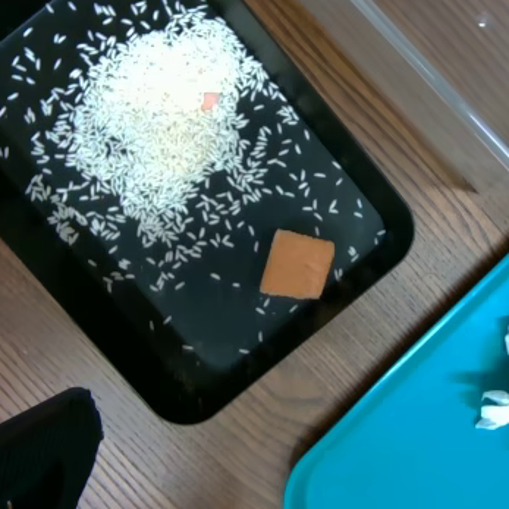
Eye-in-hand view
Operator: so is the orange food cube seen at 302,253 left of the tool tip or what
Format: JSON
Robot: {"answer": true}
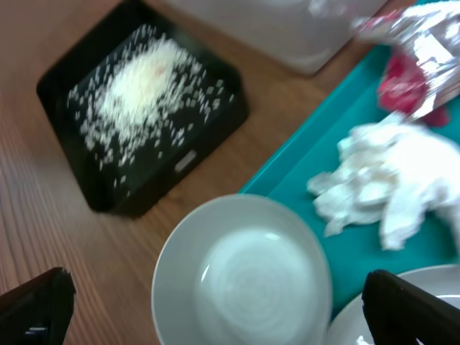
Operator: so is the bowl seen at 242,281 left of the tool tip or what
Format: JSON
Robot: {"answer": false}
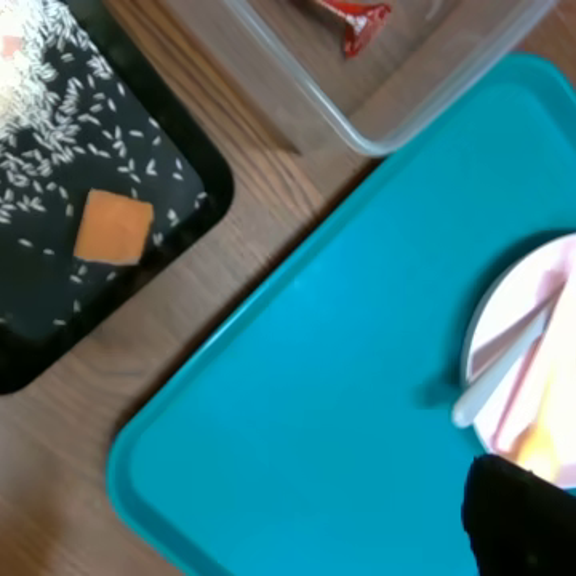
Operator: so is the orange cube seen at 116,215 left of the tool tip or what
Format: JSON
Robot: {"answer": true}
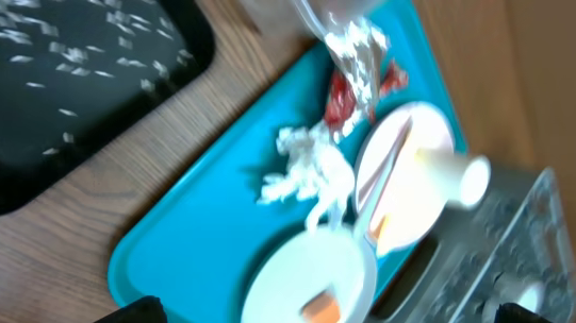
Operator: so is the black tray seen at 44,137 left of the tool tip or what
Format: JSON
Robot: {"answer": true}
